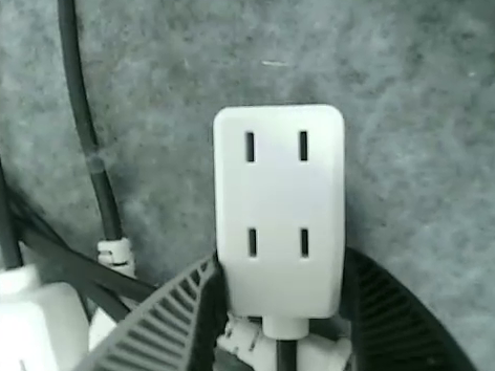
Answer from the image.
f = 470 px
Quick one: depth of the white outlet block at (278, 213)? roughly 10.7 cm
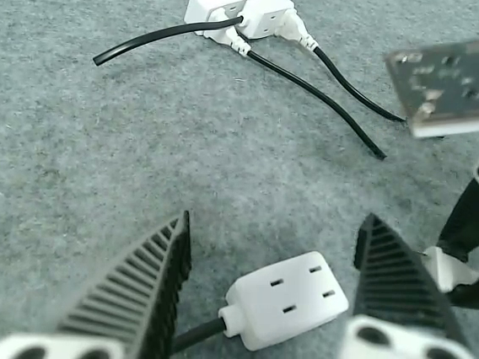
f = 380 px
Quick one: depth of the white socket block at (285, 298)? roughly 16.7 cm
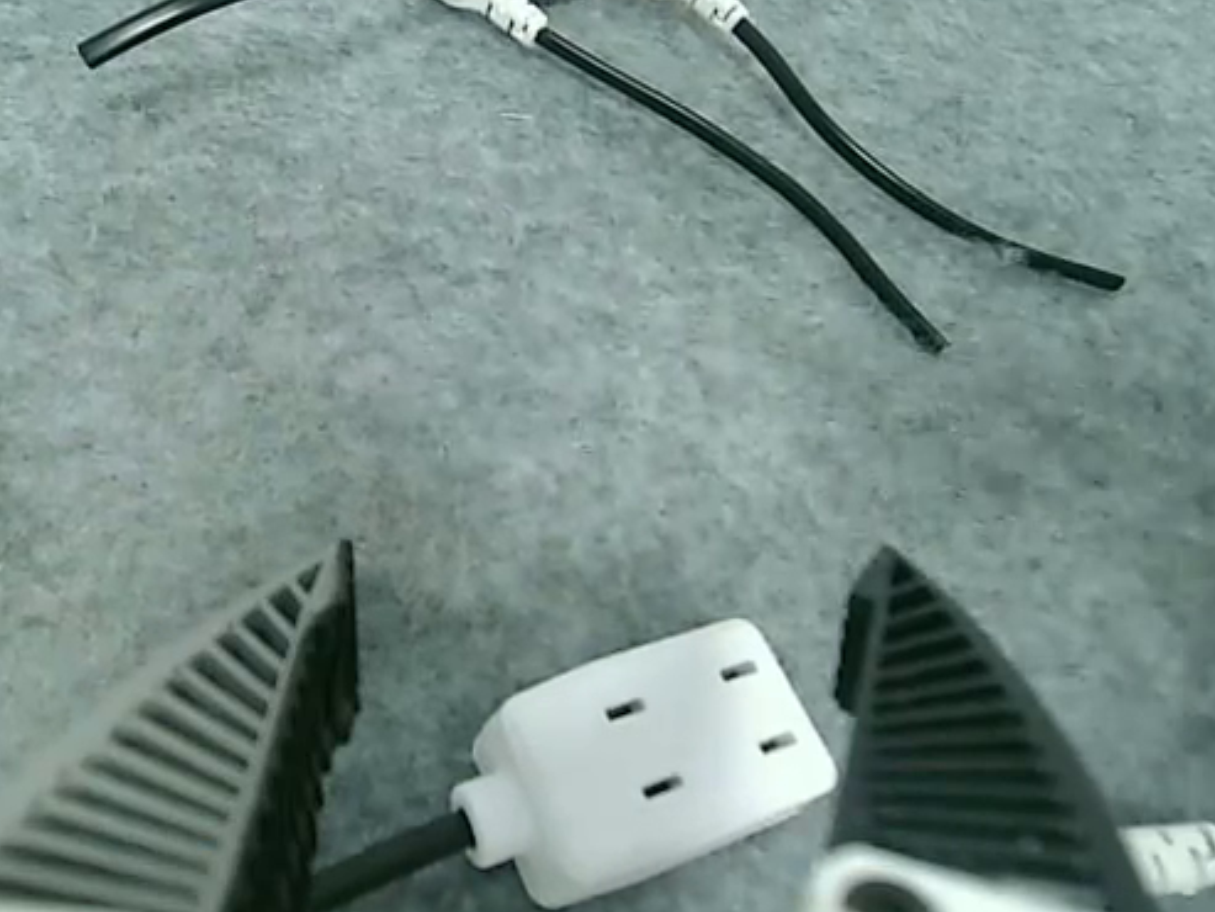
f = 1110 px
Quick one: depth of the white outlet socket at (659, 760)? roughly 16.6 cm
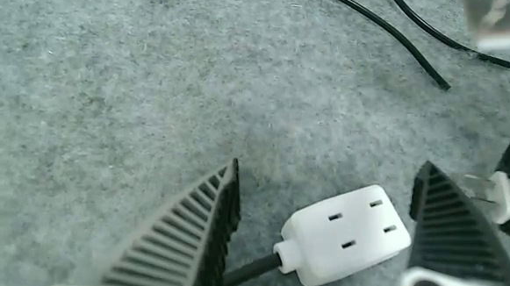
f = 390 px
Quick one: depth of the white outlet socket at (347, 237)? roughly 16.4 cm
